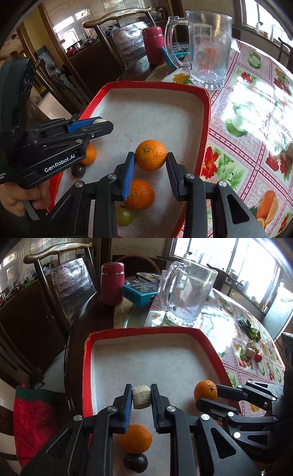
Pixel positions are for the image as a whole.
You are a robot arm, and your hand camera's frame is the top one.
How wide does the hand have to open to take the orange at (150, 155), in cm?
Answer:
Roughly 3.3 centimeters.
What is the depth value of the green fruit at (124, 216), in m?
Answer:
It's roughly 0.090 meters from the lens.
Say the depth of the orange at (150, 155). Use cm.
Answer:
It's 10.8 centimeters away.
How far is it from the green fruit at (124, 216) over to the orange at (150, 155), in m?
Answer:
They're about 0.076 meters apart.
